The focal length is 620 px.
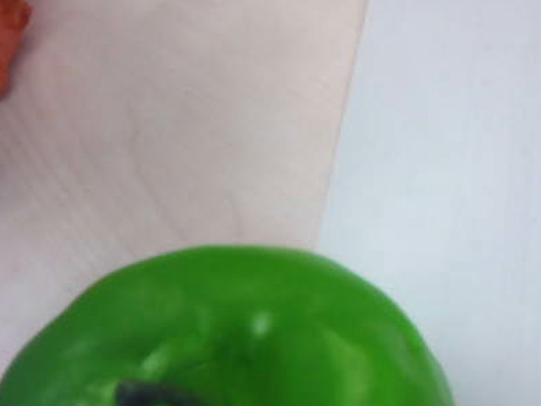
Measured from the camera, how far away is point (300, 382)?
8.4 cm

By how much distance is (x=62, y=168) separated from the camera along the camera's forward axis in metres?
0.195

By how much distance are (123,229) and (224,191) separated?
0.032 m

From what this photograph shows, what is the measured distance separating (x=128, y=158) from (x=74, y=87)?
3.5 cm

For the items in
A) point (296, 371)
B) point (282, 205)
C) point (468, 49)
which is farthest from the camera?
point (468, 49)

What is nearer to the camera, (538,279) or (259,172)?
(538,279)

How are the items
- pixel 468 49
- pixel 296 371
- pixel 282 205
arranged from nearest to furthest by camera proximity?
pixel 296 371
pixel 282 205
pixel 468 49

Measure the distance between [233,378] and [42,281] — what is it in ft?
0.344

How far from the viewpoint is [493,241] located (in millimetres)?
171

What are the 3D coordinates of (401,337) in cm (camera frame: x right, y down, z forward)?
(3.3, 3.4, 15.5)

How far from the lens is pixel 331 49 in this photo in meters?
0.211

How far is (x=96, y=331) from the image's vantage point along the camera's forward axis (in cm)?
9.2

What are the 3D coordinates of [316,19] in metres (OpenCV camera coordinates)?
(0.016, -0.063, 0.219)

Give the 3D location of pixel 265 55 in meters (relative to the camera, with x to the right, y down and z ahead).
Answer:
(-0.002, -0.049, 0.212)

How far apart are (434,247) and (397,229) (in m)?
0.011

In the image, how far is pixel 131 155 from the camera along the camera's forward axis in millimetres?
195

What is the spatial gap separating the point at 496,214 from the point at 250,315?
107 mm

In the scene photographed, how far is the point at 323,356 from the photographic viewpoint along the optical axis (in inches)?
3.37

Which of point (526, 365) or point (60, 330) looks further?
point (526, 365)

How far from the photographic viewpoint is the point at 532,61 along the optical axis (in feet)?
0.665

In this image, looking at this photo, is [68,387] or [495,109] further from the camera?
[495,109]

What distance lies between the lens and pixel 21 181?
19.3 cm

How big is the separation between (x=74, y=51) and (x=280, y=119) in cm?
7.7
